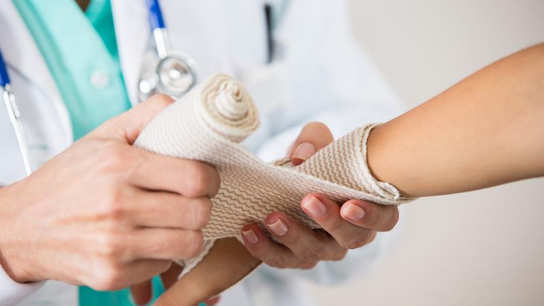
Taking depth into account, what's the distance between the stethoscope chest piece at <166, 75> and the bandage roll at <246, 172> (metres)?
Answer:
0.159 m
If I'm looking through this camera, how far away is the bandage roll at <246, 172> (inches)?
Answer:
15.8 in
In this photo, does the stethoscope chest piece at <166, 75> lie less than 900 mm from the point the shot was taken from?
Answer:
yep
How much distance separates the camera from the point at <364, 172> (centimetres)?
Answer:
42.6 cm
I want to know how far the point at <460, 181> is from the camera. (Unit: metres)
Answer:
0.401 m
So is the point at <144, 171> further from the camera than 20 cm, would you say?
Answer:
yep
